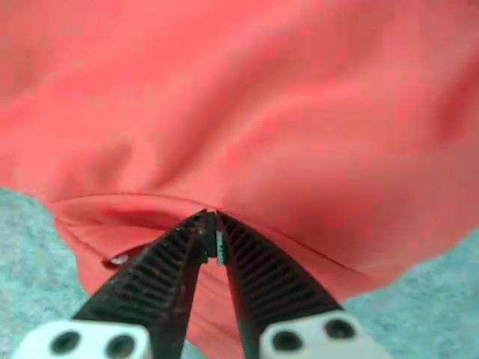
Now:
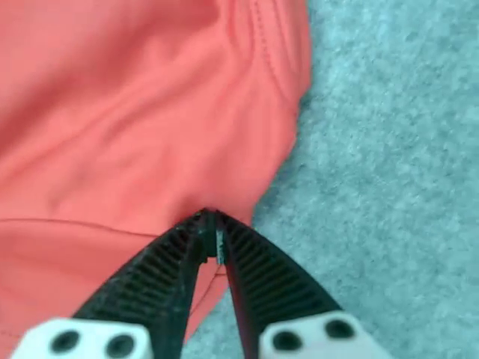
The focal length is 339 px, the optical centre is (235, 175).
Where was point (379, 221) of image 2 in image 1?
out of view
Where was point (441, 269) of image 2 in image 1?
out of view
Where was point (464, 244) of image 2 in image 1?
out of view
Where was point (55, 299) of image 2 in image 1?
hidden
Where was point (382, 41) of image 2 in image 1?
out of view
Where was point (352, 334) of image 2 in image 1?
on the gripper
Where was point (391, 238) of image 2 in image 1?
out of view
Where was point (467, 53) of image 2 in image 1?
out of view
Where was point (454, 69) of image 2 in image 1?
out of view
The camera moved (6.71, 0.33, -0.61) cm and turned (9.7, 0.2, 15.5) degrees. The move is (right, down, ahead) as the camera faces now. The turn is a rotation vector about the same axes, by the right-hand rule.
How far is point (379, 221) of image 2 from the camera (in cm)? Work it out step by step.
Match in image 1: out of view, so can't triangulate
Depth by eye ≈ 15.7 cm
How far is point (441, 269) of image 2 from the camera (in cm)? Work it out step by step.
Match in image 1: out of view, so can't triangulate
Depth by eye ≈ 16.5 cm
